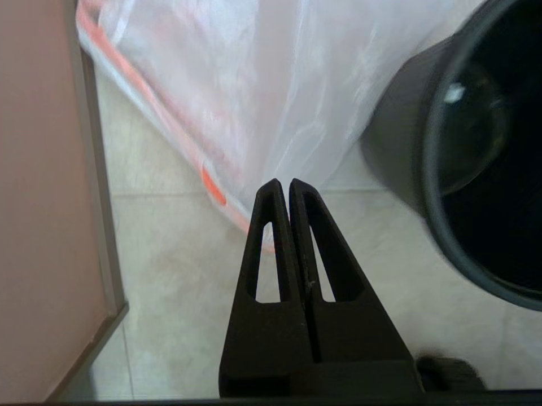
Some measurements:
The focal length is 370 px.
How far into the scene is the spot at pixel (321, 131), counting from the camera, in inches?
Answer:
It's about 19.4 in away.
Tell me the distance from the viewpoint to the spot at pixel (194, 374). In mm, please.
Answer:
It's roughly 605 mm from the lens.
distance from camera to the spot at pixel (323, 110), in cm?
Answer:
It's about 48.6 cm away.
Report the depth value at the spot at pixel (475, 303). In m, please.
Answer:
Its depth is about 0.589 m.
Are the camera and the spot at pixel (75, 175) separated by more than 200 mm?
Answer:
yep
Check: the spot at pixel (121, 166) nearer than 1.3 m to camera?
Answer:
yep
